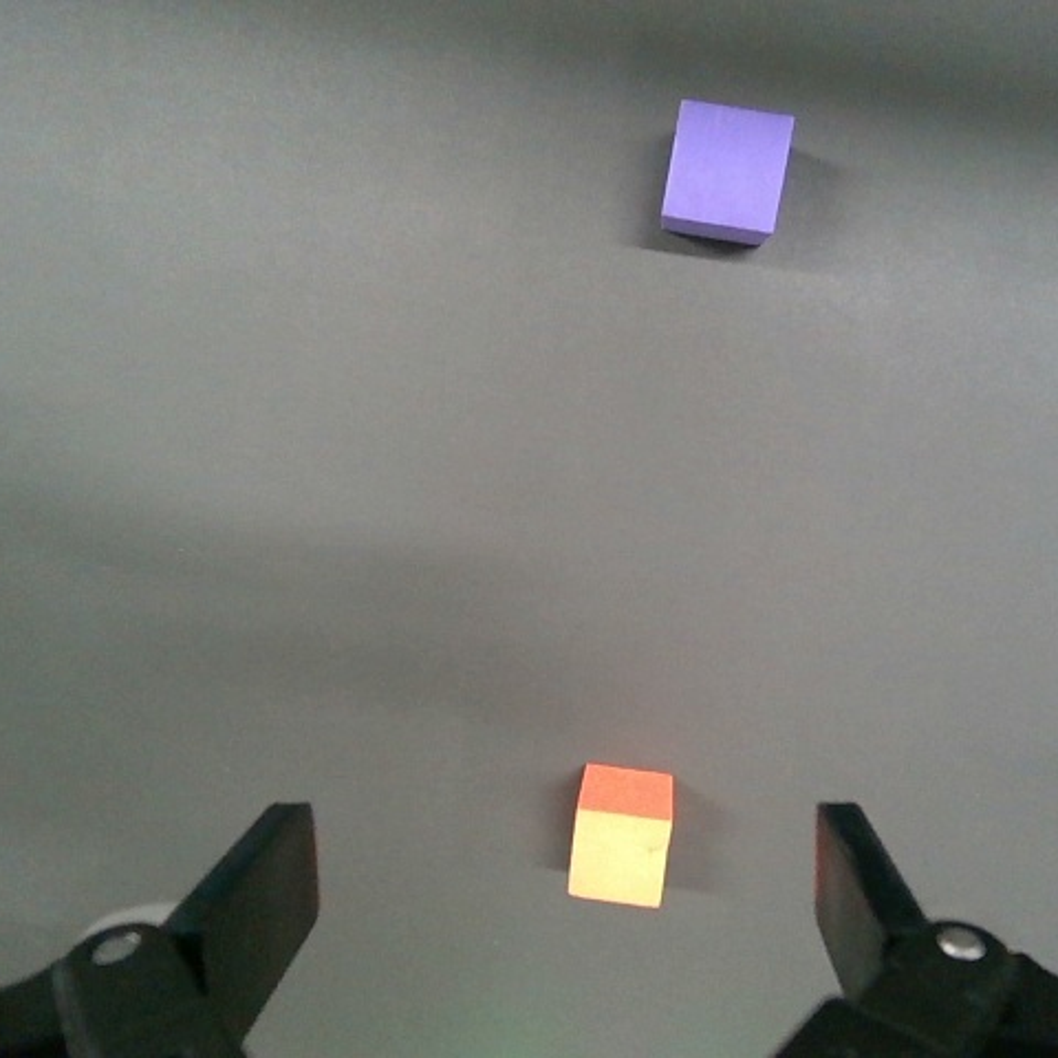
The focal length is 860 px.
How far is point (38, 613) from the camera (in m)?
0.595
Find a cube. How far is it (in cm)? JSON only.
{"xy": [627, 805], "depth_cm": 54.8}
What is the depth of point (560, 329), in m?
0.531
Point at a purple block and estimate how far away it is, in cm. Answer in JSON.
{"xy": [728, 148], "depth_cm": 45.9}
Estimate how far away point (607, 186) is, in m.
0.513
